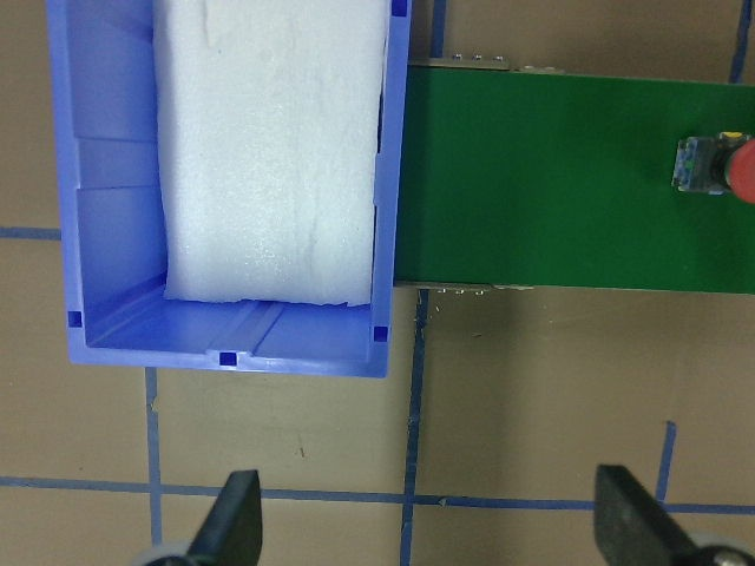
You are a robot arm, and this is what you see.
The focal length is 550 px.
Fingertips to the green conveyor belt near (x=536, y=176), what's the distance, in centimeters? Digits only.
28.2
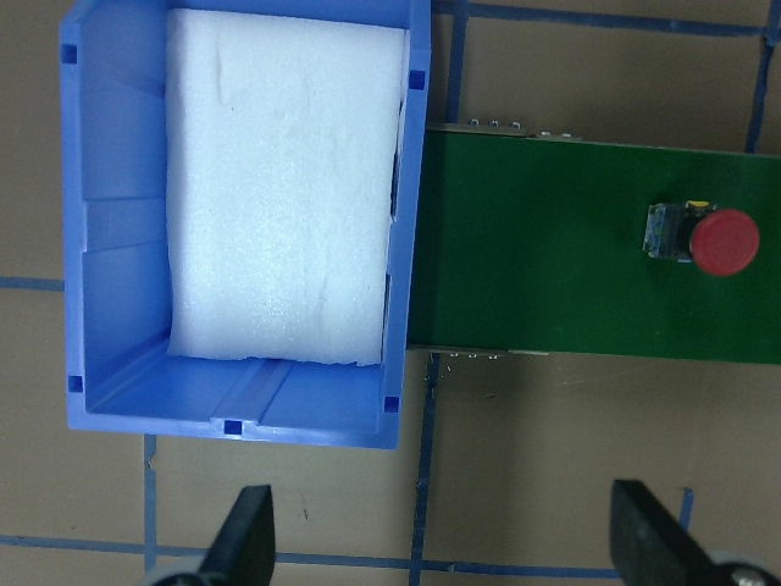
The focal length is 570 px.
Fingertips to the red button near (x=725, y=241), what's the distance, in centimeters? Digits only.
26.2
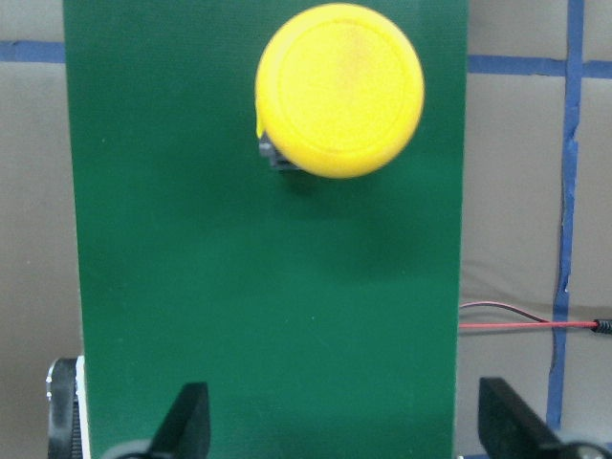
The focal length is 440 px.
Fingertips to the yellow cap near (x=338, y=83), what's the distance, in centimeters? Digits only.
10.5
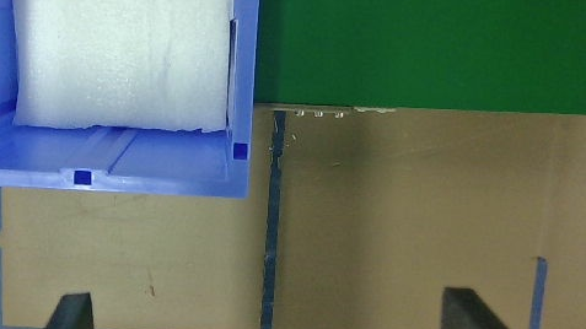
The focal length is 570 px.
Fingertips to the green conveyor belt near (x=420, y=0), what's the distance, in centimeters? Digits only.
29.9
